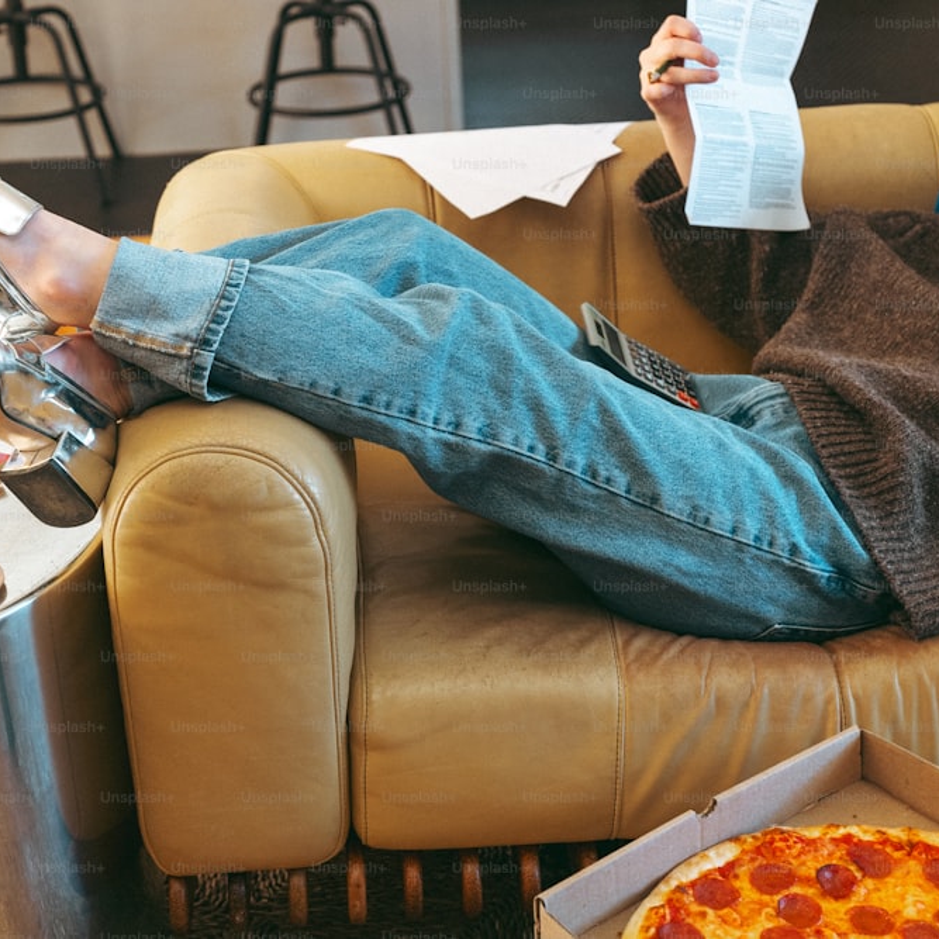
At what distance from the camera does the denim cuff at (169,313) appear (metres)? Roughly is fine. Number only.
1.85
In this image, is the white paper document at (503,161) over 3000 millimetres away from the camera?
No.
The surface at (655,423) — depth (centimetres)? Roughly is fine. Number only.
193
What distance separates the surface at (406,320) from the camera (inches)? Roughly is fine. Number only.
74
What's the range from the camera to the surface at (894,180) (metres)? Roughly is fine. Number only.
2.45
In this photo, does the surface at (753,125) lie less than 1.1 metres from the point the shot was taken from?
No.
